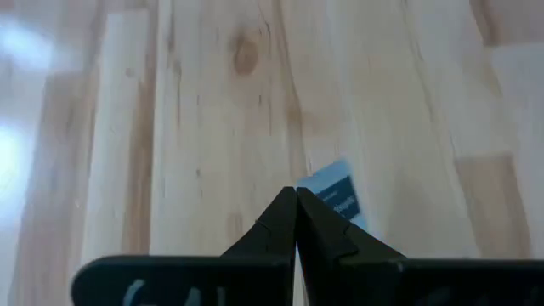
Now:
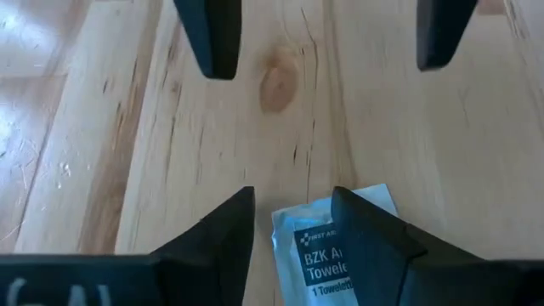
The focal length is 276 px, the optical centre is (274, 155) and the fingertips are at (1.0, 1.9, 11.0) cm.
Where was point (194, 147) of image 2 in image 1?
[194, 106]
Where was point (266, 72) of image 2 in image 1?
[236, 48]
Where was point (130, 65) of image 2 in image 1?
[143, 55]
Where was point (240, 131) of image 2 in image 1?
[223, 90]
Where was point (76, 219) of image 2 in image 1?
[123, 165]
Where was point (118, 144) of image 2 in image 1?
[143, 111]
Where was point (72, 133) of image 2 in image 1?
[112, 106]
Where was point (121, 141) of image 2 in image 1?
[145, 109]
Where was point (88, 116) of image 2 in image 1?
[120, 93]
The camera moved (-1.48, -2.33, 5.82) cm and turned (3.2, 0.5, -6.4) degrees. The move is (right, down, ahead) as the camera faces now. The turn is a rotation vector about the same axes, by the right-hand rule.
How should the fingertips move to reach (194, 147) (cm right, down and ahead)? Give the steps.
Match in image 1: (194, 106)
Lens distortion: small
With the camera's turn undone = (194, 106) rotated by (-3.2, -0.5, 6.4) degrees = (197, 113)
Parallax in y = 113 - 147 = -34 px
Pixels from centre = 113 - 155 = -42 px
Depth = (focal length * move down - pixels from centre * move ahead) / parallax = (276 * (-2.33) - (-42) * 5.82) / (-34) = (-643.08 - (-244.44)) / (-34) = -398.64 / (-34) = 11.7 cm
Right of the camera = (x - centre x) * depth / focal length = (194 - 274) * 11.7 / 276 = -3.4 cm
Down from the camera = (y - centre y) * depth / focal length = (147 - 155) * 11.7 / 276 = -0.3 cm
Offset = (right, down, depth) - fingertips = (-3.4, -0.3, 11.7) - (1.0, 1.9, 11.0) = (-4.4, -2.2, 0.7) cm
Between the fingers? no
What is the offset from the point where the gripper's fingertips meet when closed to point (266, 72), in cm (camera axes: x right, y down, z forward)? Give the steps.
Match in image 1: (236, 48)
Lens distortion: small
With the camera's turn undone = (236, 48) rotated by (-3.2, -0.5, 6.4) degrees = (245, 62)
Parallax in x = 245 - 266 = -21 px
Pixels from centre = 245 - 274 = -29 px
Depth = (focal length * move right - pixels from centre * move ahead) / parallax = (276 * (-1.48) - (-29) * 5.82) / (-21) = (-408.48 - (-168.78)) / (-21) = -239.7 / (-21) = 11.4 cm
Right of the camera = (x - centre x) * depth / focal length = (266 - 274) * 11.4 / 276 = -0.3 cm
Down from the camera = (y - centre y) * depth / focal length = (72 - 155) * 11.4 / 276 = -3.4 cm
Offset = (right, down, depth) - fingertips = (-0.3, -3.4, 11.4) - (1.0, 1.9, 11.0) = (-1.3, -5.3, 0.4) cm
Between the fingers? no
